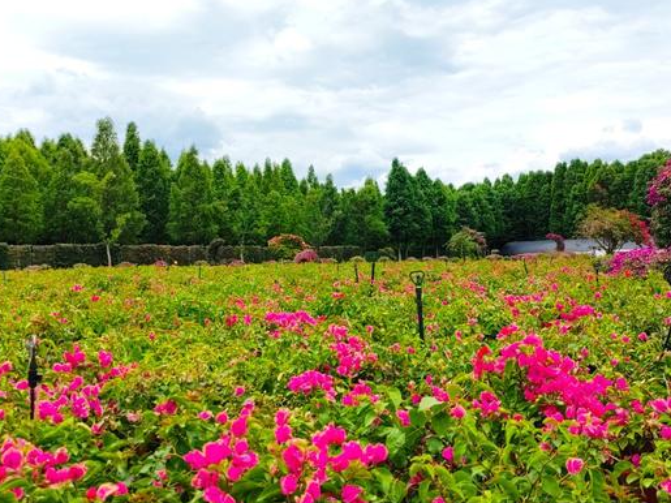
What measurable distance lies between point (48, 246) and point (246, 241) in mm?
14335

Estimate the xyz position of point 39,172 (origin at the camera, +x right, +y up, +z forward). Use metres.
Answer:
(-15.06, 4.01, 32.17)

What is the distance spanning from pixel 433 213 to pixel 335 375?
42287mm

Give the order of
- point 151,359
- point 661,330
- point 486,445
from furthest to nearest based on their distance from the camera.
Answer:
point 661,330 > point 151,359 > point 486,445

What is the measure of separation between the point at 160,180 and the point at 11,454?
34.1 meters

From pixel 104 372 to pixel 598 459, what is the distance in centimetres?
242

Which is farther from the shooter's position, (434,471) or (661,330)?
(661,330)

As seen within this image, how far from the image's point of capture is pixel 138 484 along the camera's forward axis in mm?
1978

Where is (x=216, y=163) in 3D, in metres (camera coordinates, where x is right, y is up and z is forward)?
(-7.54, 5.59, 40.21)

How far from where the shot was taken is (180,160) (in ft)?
117

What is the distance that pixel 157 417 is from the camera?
2402 mm

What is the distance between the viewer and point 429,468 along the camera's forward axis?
1933 mm

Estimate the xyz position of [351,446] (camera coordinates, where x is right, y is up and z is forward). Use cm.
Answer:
(5, -57, 184)

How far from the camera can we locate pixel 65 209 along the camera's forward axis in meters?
27.7

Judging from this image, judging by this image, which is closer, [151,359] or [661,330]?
[151,359]

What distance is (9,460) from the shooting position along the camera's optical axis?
1.68 metres

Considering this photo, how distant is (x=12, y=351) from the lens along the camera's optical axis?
405 cm

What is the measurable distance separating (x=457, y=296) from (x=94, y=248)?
2175 cm

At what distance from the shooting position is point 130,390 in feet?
9.01

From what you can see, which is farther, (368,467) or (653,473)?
(653,473)

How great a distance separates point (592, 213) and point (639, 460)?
30317 mm

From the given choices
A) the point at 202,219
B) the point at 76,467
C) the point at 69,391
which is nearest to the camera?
the point at 76,467

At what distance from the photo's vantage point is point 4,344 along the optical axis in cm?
431
